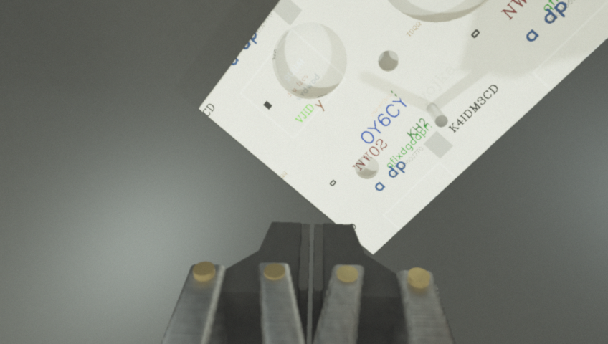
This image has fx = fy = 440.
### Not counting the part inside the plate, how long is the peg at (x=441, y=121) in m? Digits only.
0.024

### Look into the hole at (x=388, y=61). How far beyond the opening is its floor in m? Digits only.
0.005

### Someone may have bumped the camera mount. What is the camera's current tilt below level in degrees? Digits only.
70

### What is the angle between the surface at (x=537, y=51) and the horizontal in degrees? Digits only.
0

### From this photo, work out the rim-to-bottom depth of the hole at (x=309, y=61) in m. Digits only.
0.006

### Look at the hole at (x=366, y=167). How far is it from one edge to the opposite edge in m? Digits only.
0.010

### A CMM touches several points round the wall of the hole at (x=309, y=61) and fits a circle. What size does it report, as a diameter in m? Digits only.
0.030

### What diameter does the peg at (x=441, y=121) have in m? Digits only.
0.004

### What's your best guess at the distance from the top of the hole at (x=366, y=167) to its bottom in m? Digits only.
0.004

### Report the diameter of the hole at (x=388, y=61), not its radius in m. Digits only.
0.008

